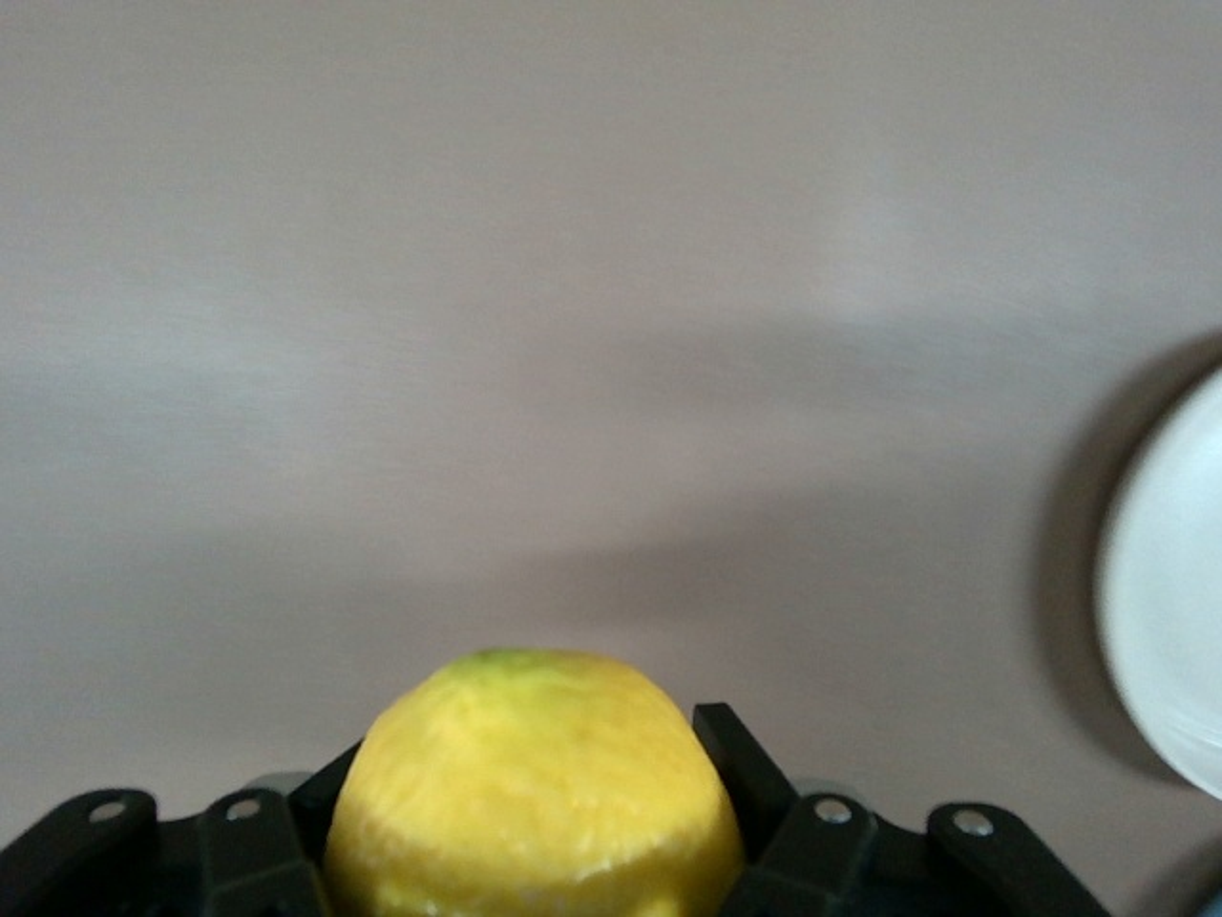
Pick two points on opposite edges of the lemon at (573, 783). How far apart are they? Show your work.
Physical size ~ 5.7 cm
Endpoints: (344, 783), (720, 783)
Apparent size = 720 - 344 = 376 px
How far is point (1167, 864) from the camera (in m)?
0.319
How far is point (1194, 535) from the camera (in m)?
0.288
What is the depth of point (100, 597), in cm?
26.5
